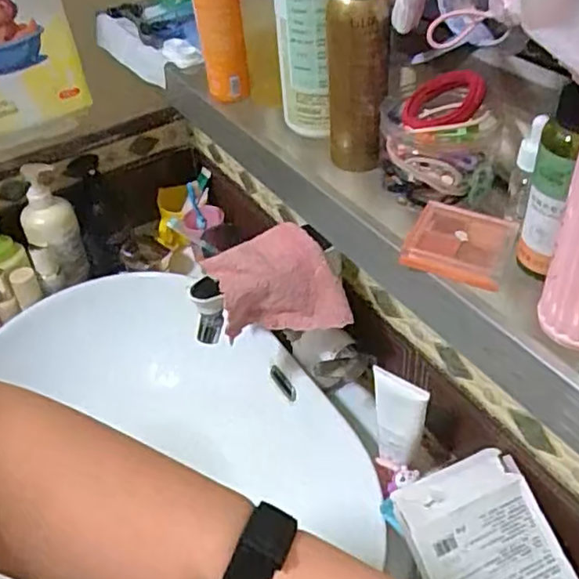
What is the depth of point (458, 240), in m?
0.389
